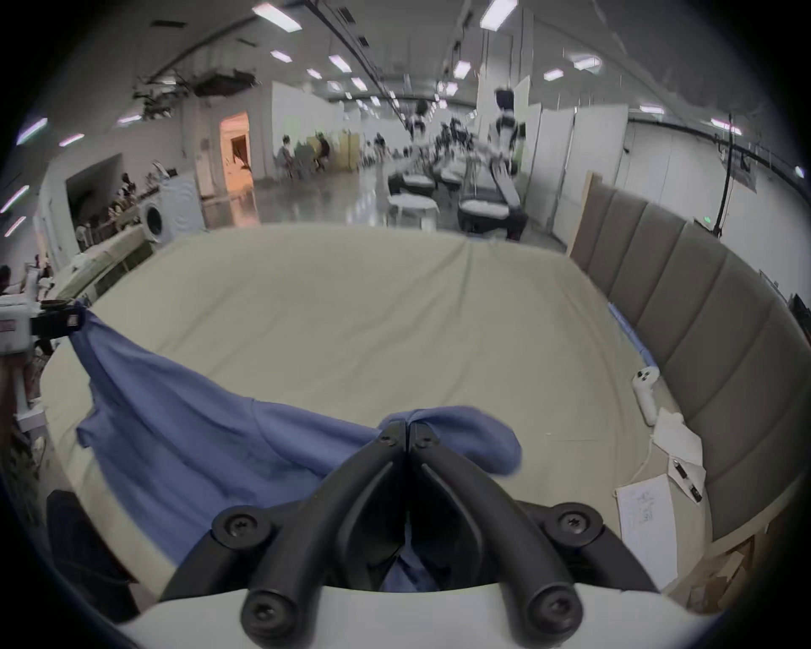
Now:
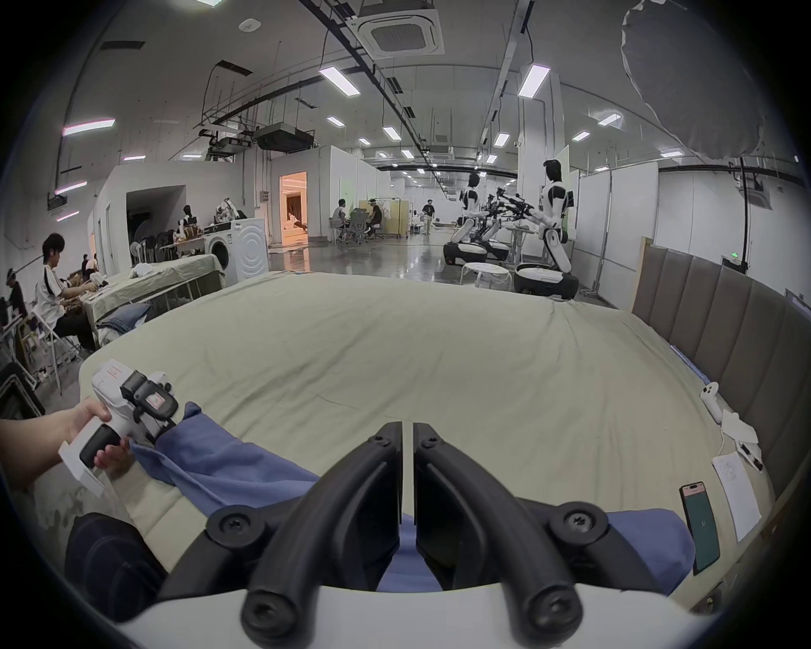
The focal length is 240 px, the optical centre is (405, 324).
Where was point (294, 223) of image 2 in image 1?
[241, 167]
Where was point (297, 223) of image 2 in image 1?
[243, 166]
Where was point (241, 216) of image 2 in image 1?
[172, 175]
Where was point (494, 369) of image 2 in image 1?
[320, 336]
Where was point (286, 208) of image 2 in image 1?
[231, 152]
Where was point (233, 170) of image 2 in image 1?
[171, 124]
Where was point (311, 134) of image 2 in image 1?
[251, 73]
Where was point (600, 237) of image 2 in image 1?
[558, 174]
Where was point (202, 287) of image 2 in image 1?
[138, 260]
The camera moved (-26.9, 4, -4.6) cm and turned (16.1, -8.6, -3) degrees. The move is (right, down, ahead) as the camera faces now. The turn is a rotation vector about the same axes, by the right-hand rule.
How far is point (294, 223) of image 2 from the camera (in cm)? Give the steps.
Match in image 1: (241, 167)
Lens distortion: too large to triangulate
Estimated depth ~ 699.1 cm
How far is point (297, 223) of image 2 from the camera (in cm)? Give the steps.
Match in image 1: (243, 166)
Lens distortion: too large to triangulate
Estimated depth ~ 698.0 cm
